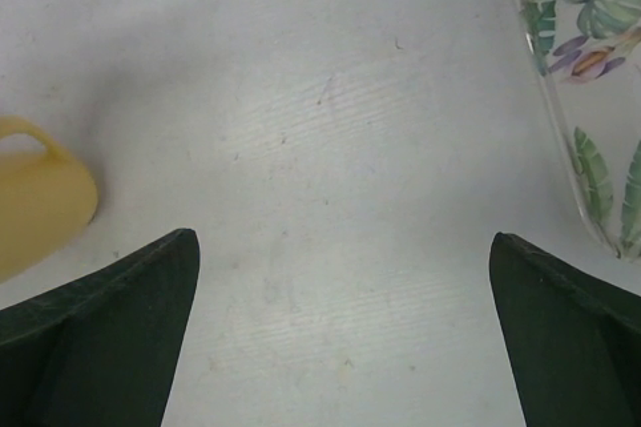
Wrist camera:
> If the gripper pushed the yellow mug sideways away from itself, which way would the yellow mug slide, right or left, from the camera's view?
Left
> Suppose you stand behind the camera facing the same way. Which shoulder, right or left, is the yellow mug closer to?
Left
